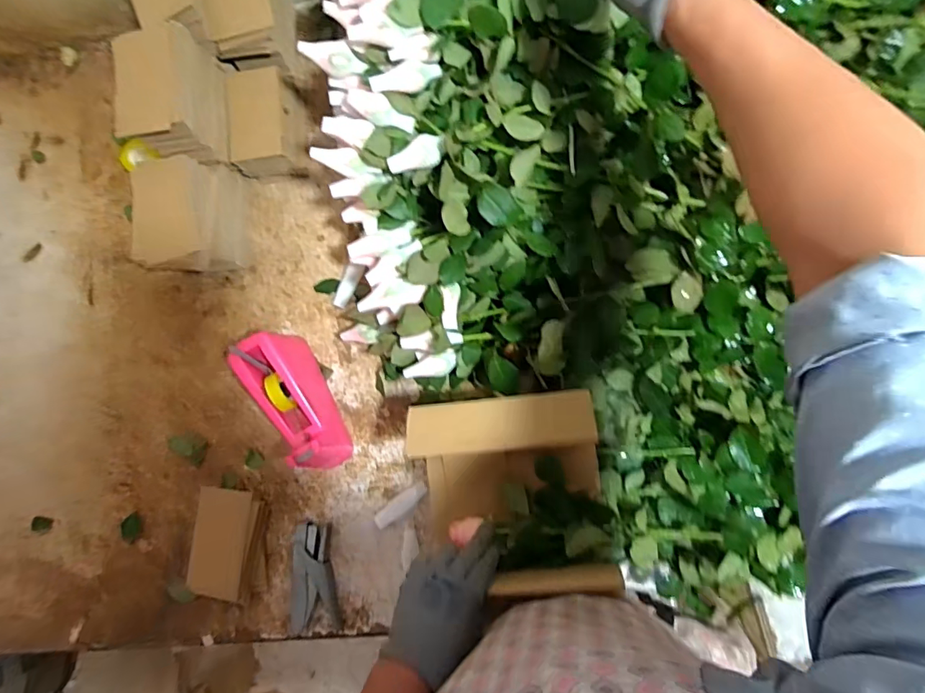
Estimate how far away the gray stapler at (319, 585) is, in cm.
69.0
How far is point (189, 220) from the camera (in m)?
0.67
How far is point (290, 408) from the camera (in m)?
0.66
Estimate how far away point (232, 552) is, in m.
0.68
